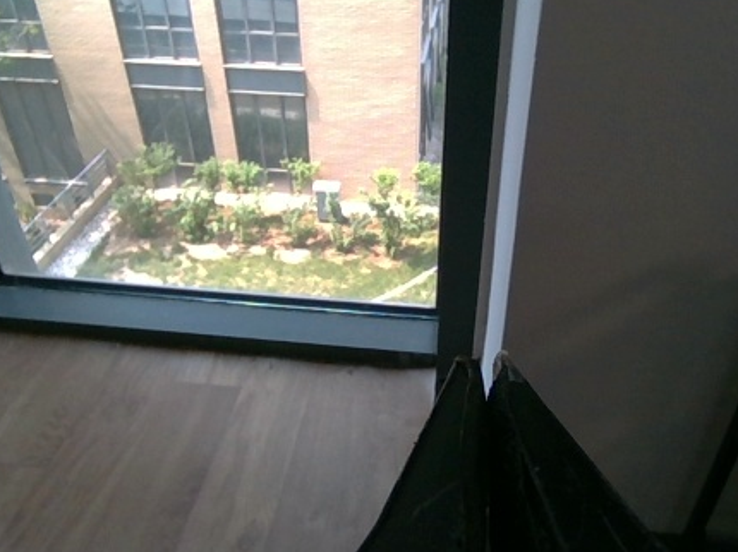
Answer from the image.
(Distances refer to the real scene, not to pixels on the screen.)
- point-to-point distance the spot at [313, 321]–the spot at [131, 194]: 35.0 cm
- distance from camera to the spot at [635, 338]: 55.7 cm
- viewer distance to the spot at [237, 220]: 108.9 cm
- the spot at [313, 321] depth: 114.5 cm
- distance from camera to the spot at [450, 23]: 59.9 cm
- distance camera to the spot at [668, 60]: 41.4 cm
